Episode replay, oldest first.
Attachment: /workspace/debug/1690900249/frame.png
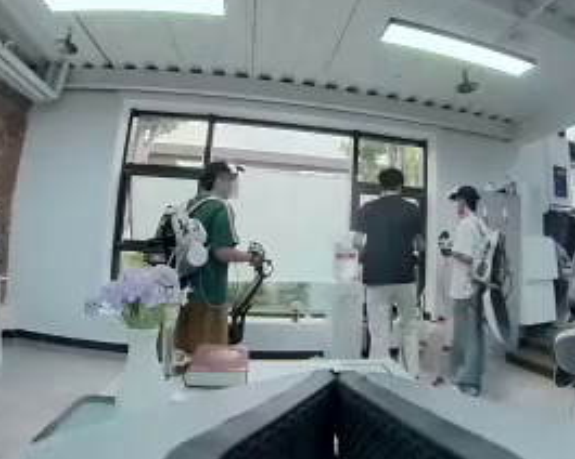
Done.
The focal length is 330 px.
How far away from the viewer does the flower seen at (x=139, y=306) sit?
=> Approximately 53 cm.
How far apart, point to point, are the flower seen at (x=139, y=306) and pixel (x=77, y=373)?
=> That's roughly 274 cm.
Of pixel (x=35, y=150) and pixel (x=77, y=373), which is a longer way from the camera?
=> Pixel (x=35, y=150) is further.
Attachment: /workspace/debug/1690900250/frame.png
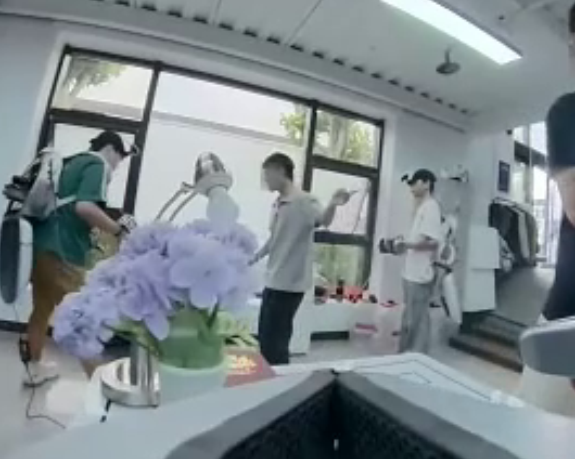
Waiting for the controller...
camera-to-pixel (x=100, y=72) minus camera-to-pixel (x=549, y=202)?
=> Roughly -186 cm.
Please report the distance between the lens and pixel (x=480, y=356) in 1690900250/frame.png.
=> Pixel (x=480, y=356) in 1690900250/frame.png sits about 286 cm away.
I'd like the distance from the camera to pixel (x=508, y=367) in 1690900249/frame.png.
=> Roughly 270 cm.
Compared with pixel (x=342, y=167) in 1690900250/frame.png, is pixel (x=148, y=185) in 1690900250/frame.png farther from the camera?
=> No.
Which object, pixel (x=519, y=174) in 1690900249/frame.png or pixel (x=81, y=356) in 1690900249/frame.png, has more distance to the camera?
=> Pixel (x=519, y=174) in 1690900249/frame.png is farther.
